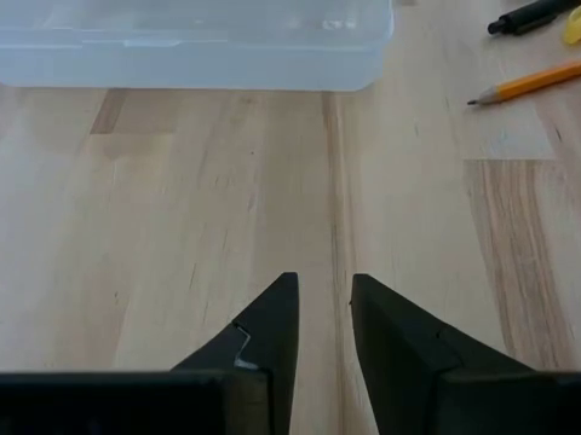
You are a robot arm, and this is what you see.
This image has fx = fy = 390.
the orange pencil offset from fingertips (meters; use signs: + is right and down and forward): (+0.099, -0.050, +0.109)
